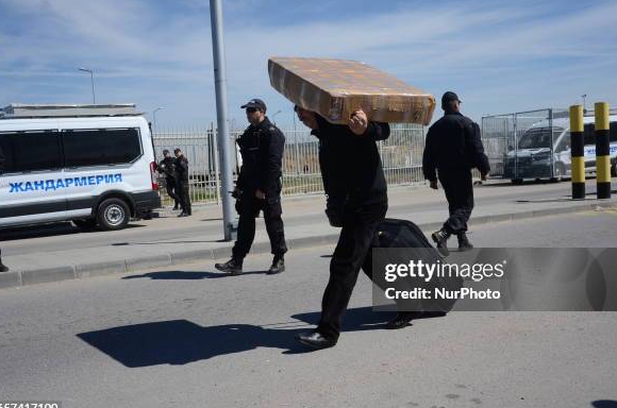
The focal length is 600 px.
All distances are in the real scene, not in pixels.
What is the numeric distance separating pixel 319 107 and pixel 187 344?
2026mm

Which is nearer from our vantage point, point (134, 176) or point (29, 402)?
point (29, 402)

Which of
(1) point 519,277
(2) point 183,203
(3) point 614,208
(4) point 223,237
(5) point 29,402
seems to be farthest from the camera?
(2) point 183,203

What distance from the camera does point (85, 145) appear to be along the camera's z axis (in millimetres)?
12682

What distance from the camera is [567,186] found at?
19742mm

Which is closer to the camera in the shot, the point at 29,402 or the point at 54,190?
the point at 29,402

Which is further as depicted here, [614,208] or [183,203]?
[183,203]

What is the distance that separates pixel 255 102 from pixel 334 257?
2.74m

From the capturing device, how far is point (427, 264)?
4630mm

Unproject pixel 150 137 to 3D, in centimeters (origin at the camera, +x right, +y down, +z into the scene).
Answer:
(-350, -147, 1344)

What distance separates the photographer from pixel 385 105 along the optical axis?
3816 millimetres

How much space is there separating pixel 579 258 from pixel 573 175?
24.1 ft

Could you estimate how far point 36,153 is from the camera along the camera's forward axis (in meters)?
12.2

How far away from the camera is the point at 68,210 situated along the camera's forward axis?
12512mm

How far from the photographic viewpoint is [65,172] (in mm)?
12439

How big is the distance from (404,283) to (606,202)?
9.43 m

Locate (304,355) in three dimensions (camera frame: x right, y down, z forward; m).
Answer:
(-0.03, 1.03, 4.10)

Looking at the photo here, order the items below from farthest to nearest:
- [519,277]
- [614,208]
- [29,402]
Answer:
1. [614,208]
2. [519,277]
3. [29,402]

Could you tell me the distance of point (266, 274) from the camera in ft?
22.6

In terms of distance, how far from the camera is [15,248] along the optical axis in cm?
1100

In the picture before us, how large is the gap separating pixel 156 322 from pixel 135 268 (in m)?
2.76

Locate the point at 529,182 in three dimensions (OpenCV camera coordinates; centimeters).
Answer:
(861, -85, 2352)

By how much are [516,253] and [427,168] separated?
1534 mm
